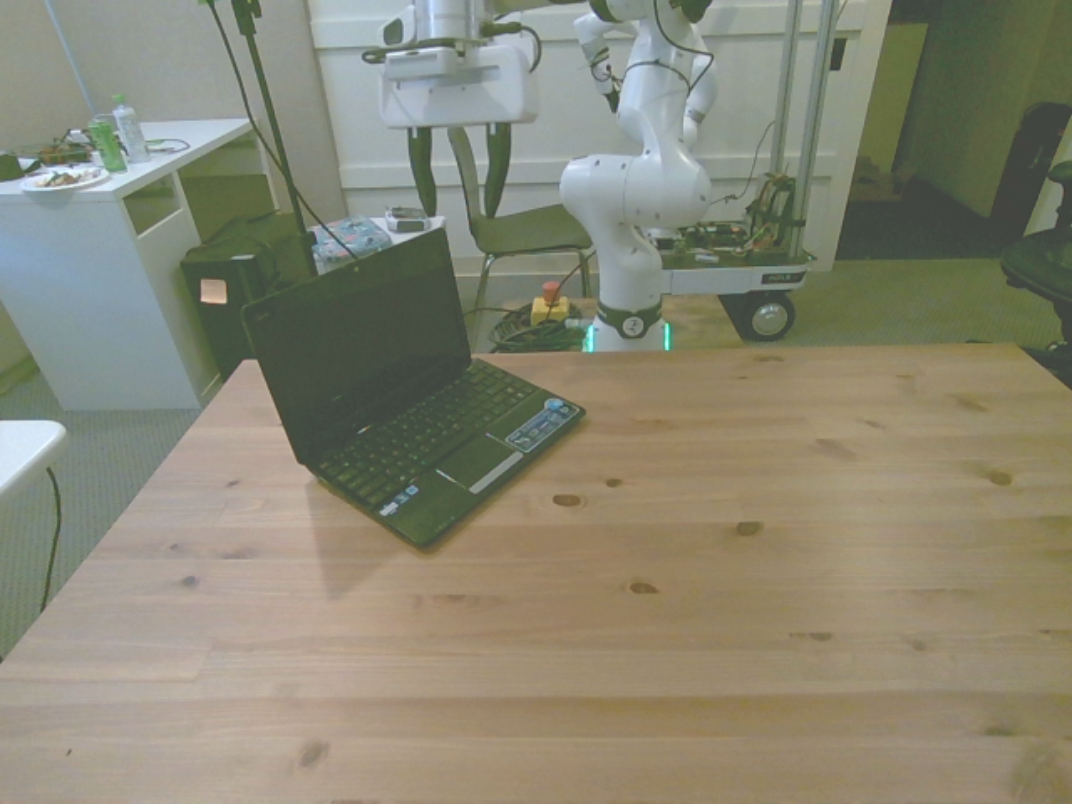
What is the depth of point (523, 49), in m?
0.66
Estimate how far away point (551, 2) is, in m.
0.72
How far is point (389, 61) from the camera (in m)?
0.73
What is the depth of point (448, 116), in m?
0.72
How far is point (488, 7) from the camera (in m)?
0.68
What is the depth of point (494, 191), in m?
0.73
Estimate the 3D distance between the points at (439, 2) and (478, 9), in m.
0.04
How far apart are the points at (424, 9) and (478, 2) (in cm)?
5.5
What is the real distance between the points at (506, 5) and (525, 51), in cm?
12.7
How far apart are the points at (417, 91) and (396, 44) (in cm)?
5.0
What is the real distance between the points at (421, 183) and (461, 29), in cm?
17.1
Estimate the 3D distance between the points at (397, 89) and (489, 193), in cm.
16.3
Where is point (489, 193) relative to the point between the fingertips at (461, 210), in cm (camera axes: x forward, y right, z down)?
-3.9, 3.6, -0.7
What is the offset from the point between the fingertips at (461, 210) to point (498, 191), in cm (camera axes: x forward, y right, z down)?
-2.9, 4.5, -1.2
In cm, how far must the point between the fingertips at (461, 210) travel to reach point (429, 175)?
5.6
